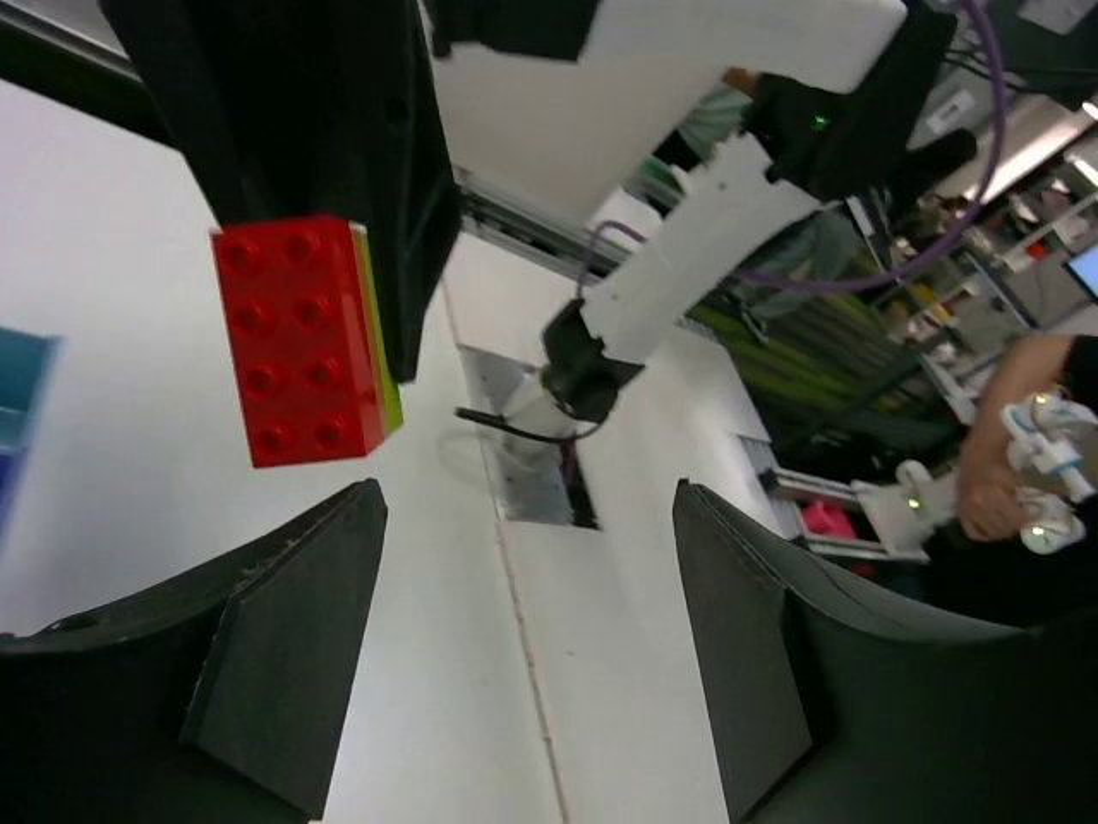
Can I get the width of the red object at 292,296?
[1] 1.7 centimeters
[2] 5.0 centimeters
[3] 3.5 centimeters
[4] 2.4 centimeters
3

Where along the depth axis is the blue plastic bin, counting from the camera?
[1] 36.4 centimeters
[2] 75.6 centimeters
1

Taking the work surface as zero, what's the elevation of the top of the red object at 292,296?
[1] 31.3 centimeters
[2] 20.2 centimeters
1

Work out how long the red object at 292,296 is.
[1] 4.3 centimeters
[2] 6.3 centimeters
2

